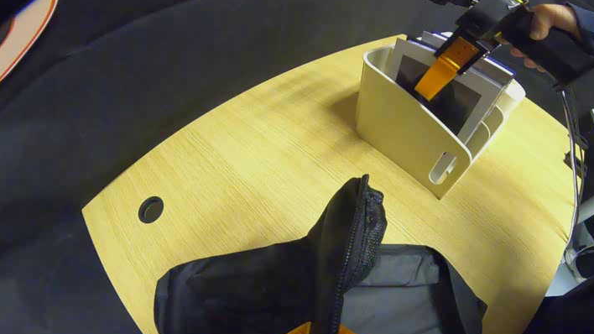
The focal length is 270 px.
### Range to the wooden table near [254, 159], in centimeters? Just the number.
47.9

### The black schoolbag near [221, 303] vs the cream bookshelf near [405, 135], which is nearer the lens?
black schoolbag

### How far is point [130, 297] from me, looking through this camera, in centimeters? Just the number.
33.1

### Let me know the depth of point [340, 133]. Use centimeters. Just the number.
51.2

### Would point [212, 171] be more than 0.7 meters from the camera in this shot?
No.

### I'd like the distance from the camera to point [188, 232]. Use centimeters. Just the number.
39.8

